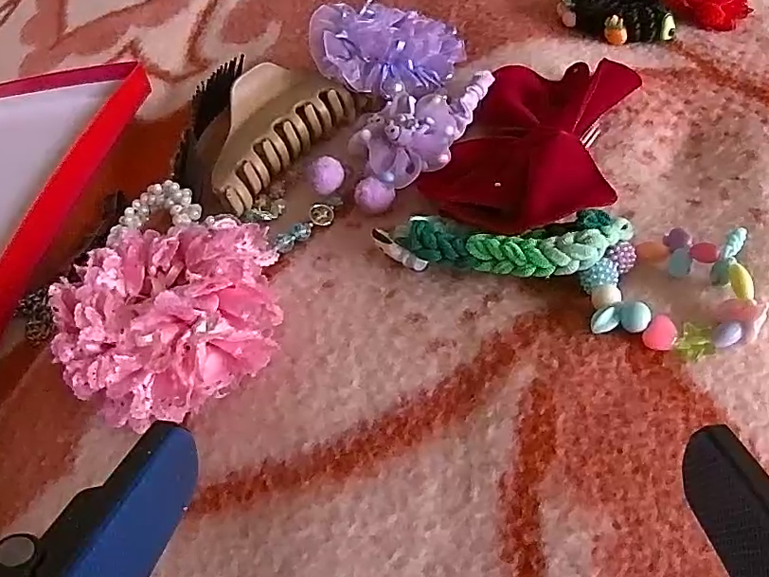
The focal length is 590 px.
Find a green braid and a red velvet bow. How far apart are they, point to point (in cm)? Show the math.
Green braid: pixel (563, 246), depth ≈ 18.4 cm
Red velvet bow: pixel (521, 170), depth ≈ 21.7 cm
Difference across the image ≈ 3.1 cm
Depth difference = 21.7 - 18.4 = 3.3 cm
Straight-line distance = √(difference across the image² + depth difference²) = √(3.1² + 3.3²) = 4.5 cm
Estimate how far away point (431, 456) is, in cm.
16.2
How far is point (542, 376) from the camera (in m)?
0.171
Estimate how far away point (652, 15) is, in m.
0.295
